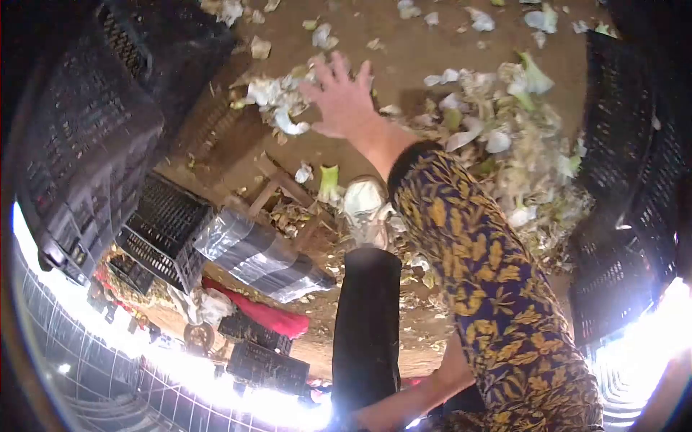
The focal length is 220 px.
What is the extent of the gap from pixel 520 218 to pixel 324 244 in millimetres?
548

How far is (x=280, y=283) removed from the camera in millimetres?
484

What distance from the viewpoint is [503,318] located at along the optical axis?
111mm

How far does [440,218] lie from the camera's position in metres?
0.17

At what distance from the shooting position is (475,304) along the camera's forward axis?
13.0 centimetres

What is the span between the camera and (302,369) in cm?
110.8

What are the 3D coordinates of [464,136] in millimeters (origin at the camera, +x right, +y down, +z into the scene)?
(195, -165, 333)

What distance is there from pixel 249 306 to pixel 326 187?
101.0cm

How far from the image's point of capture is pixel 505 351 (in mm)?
103

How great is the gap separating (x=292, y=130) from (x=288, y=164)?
0.311ft

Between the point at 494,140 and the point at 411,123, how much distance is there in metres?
0.16

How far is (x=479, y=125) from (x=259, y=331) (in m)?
1.36

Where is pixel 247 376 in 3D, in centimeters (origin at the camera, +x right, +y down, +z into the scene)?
(-59.1, 80.8, 92.7)

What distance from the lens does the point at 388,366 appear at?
301mm

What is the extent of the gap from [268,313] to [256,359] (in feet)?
0.97

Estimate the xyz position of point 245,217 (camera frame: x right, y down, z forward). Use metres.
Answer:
(-0.190, -0.023, 0.356)

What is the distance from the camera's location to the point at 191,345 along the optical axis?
1690 millimetres

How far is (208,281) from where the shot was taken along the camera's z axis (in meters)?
1.00
